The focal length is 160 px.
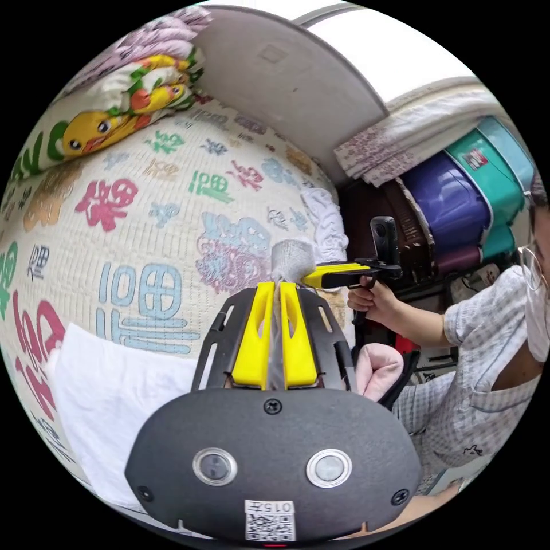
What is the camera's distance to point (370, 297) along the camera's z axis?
0.741ft

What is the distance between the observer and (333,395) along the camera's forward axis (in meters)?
0.048

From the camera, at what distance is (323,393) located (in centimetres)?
4.9

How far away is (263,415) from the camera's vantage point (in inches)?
1.69

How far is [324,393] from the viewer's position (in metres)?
0.049
